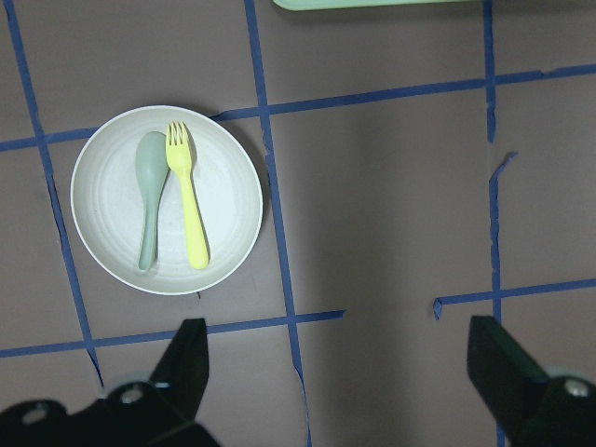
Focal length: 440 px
[request] From this photo, how wide is the plate at pixel (106, 202) (millimeters)? Number only.
[reply] 199
